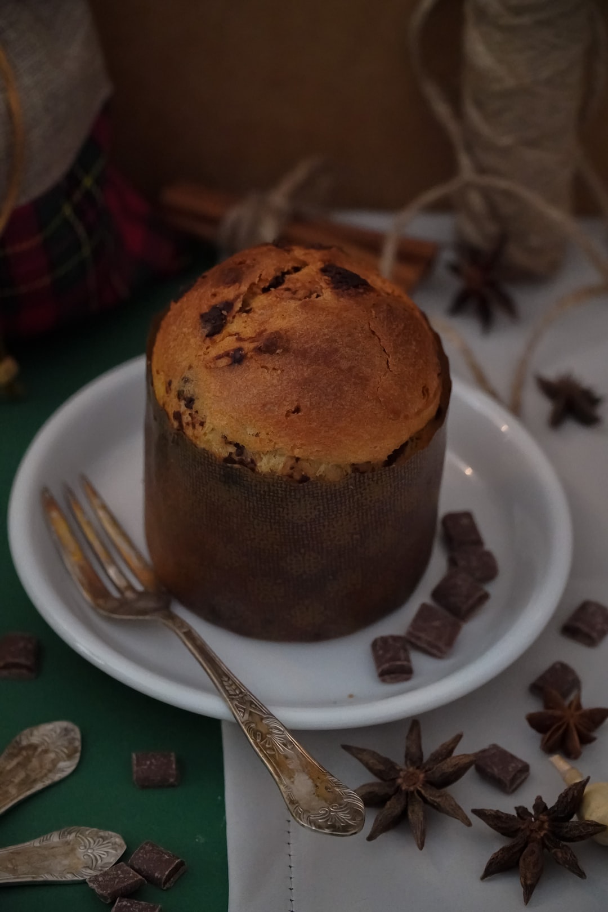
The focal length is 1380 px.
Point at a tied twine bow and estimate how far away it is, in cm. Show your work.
Pixel: (275, 207)
Edge pixels: (219, 246), (328, 169)
Size in pixels = √((328 − 219)² + (246 − 169)²) = 133 px
True size ≈ 4.8 cm
Distance = focal length × true size / size in pixels = 1380 × 4.8 / 133 = 49.8 cm
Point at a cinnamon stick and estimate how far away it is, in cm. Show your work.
Pixel: (349, 237)
Edge pixels: (160, 199), (431, 262)
Size in pixels = √((431 − 160)² + (262 − 199)²) = 278 px
True size ≈ 10.1 cm
Distance = focal length × true size / size in pixels = 1380 × 10.1 / 278 = 50.1 cm
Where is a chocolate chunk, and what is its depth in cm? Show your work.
Pixel: (459, 594)
Edge pixels: (437, 585), (482, 603)
Size in pixels = √((482 − 437)² + (603 − 585)²) = 48 px
True size ≈ 1.3 cm
Distance = focal length × true size / size in pixels = 1380 × 1.3 / 48 = 37.4 cm
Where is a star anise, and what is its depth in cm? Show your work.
Pixel: (412, 783)
Edge pixels: (363, 803), (474, 760)
Size in pixels = √((474 − 363)² + (803 − 760)²) = 119 px
True size ≈ 2.8 cm
Distance = focal length × true size / size in pixels = 1380 × 2.8 / 119 = 32.5 cm
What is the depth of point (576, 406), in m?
0.437
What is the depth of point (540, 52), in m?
0.441
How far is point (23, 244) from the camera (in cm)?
42.3
